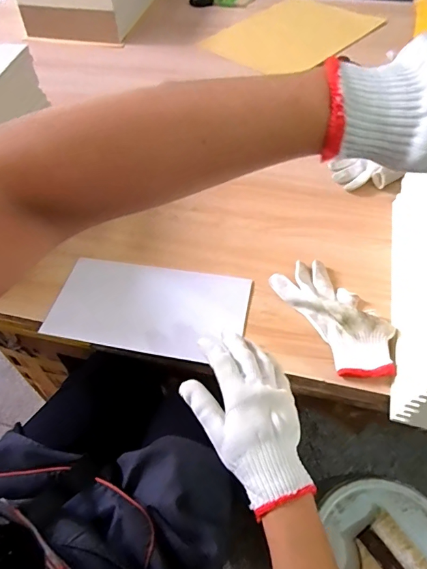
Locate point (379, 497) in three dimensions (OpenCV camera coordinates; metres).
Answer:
(0.288, 0.369, 0.723)

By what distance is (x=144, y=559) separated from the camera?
0.483 m

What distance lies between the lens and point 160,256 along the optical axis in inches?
24.71

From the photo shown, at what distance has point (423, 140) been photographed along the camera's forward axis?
231 millimetres

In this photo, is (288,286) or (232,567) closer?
(288,286)

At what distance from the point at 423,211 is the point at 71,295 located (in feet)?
1.785

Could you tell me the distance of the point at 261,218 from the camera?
0.662 m

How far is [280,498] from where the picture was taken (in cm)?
35.5

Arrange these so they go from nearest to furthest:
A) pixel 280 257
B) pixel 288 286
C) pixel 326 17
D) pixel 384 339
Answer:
1. pixel 384 339
2. pixel 288 286
3. pixel 280 257
4. pixel 326 17

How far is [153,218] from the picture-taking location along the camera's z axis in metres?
0.652

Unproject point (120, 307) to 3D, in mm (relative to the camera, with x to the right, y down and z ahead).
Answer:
(-125, 31, 561)

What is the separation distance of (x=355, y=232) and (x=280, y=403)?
0.350 m

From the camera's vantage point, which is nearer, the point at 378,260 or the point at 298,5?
the point at 378,260

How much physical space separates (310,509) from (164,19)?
1260 mm

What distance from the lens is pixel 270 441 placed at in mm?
384

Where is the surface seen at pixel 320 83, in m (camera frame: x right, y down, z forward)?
(0.062, -0.117, 0.242)

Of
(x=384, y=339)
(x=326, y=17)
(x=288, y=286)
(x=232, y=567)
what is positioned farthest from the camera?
(x=326, y=17)

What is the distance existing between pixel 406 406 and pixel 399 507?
0.396m

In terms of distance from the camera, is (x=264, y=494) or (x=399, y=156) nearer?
(x=399, y=156)

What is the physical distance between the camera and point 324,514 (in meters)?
0.725

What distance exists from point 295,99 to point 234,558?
45.03 inches

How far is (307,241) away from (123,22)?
85.0 centimetres

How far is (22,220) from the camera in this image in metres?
0.228
